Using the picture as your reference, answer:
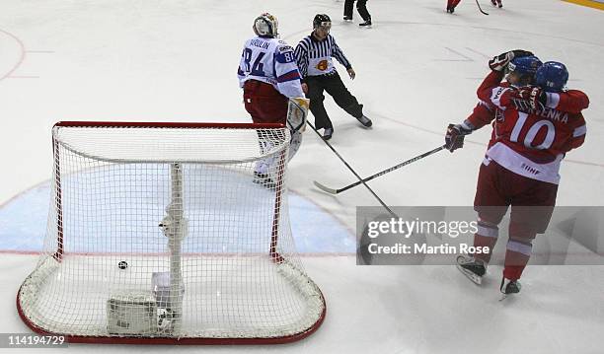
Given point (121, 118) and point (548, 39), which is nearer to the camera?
point (121, 118)

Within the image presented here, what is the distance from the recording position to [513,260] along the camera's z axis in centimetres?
623

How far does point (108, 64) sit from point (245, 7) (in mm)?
5599

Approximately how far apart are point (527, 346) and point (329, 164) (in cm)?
344

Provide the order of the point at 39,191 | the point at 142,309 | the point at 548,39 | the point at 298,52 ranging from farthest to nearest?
the point at 548,39 > the point at 298,52 > the point at 39,191 > the point at 142,309

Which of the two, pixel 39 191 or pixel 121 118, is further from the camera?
pixel 121 118

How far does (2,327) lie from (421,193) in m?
3.56

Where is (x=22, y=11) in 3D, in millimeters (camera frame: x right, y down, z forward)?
(-3334, -1975, 16219)

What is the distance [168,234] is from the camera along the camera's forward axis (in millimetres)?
5383

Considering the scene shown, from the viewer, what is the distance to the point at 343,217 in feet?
25.2

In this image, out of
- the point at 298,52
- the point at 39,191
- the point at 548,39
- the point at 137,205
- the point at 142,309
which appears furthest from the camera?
the point at 548,39

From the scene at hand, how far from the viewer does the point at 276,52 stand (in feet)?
25.1

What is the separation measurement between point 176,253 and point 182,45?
8905 mm

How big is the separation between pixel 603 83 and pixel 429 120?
11.0 ft

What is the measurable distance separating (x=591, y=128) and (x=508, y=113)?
5.32 meters

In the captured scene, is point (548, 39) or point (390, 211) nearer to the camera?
point (390, 211)

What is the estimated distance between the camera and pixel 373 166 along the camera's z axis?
9.12 meters

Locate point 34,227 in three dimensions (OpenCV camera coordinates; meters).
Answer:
(-1.37, 0.26, 6.98)

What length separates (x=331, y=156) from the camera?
9273mm

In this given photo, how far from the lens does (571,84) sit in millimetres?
13336

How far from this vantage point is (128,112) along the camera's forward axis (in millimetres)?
10367

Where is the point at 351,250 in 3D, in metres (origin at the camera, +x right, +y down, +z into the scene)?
(0.26, 0.38, 7.00)

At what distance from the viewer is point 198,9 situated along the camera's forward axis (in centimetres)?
1755
